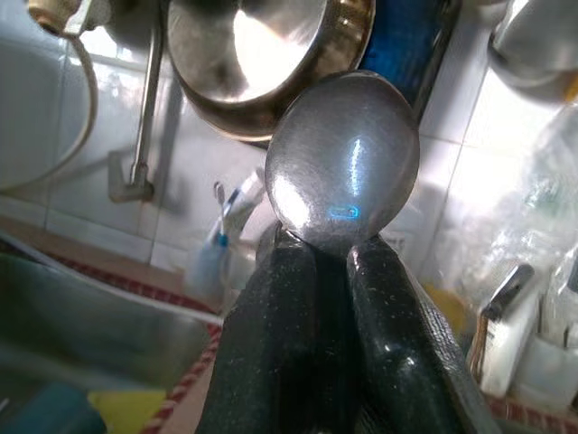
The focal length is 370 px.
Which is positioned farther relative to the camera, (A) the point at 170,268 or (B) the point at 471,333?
(A) the point at 170,268

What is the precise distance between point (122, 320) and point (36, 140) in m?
0.318

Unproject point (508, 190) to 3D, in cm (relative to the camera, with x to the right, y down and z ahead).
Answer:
(24.0, -2.3, 39.8)

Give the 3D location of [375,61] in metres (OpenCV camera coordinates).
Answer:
(0.094, -0.165, 0.399)

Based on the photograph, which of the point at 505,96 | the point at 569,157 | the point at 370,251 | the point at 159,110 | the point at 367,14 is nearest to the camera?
the point at 370,251

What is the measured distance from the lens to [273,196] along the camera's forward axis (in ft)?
0.283

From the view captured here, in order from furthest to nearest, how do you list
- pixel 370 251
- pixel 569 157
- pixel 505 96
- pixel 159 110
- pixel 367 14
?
pixel 159 110
pixel 505 96
pixel 367 14
pixel 569 157
pixel 370 251

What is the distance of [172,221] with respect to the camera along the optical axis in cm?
53.1

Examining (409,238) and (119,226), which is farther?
(119,226)

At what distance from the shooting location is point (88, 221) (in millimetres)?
556

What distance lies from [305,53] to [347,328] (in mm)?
352

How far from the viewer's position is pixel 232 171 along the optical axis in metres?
0.505

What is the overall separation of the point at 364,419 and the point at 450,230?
1.446 feet

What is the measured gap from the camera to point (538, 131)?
430 millimetres

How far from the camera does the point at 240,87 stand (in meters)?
0.408

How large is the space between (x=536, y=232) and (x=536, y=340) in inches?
5.25

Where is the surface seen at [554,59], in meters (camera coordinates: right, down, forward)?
(0.276, -0.158, 0.378)

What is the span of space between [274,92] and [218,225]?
6.62 inches

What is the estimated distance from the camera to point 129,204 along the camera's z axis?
0.541 metres

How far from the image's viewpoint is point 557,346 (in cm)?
39.7

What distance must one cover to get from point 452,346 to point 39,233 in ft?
2.102

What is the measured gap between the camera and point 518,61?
38.1 cm

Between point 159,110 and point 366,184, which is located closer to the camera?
point 366,184
